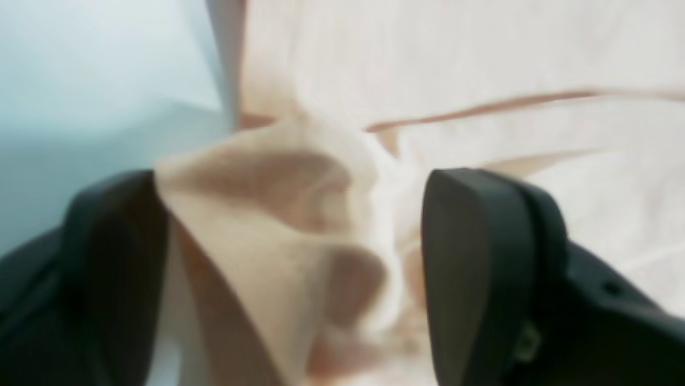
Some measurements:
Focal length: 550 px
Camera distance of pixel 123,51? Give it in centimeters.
12.3 centimeters
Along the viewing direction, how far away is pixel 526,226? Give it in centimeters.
8.1 centimeters
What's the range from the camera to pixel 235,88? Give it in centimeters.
12.9 centimeters
